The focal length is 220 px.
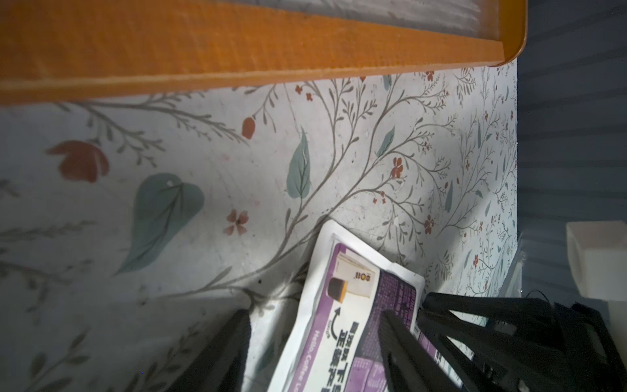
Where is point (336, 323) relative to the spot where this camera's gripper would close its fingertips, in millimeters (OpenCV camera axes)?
(13, 17, 29)

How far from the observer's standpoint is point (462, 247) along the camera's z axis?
26.8 centimetres

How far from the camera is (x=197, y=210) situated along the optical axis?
0.08 metres

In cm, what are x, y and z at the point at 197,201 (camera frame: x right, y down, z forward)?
(-4.3, 0.2, 8.3)

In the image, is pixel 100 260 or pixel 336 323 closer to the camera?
pixel 100 260

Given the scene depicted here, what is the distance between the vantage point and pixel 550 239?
0.48m

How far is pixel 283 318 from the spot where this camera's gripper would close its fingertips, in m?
0.02

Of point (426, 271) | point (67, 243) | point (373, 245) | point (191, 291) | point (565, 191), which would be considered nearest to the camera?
point (67, 243)

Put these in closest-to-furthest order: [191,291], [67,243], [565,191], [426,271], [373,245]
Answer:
1. [67,243]
2. [191,291]
3. [373,245]
4. [426,271]
5. [565,191]

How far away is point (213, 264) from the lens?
3.46 inches

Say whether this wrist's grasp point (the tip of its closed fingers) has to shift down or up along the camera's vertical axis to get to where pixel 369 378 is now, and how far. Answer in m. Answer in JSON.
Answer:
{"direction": "down", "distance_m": 0.059}

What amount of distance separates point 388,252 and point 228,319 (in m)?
0.12

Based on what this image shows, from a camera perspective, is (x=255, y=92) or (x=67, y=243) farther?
(x=255, y=92)

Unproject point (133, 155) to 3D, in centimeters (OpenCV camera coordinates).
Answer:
(-5.7, -1.2, 7.0)

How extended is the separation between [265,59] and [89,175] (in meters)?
0.06

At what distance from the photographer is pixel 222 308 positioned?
0.09 metres

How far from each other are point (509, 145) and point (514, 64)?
12.5 cm

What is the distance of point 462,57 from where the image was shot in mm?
168

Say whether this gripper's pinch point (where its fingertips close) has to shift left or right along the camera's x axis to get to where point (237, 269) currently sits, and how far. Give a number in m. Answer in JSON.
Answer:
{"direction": "left", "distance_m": 0.032}

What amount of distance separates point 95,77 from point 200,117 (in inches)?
1.38

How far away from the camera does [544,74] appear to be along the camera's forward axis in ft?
1.33

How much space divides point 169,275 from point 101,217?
0.03 metres

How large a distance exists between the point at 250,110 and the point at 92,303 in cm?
8.1

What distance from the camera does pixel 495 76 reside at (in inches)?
12.19

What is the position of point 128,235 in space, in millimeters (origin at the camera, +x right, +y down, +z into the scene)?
(-59, 12, 71)

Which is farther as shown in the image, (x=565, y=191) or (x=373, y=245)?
(x=565, y=191)

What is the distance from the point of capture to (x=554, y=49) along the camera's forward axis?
15.29 inches
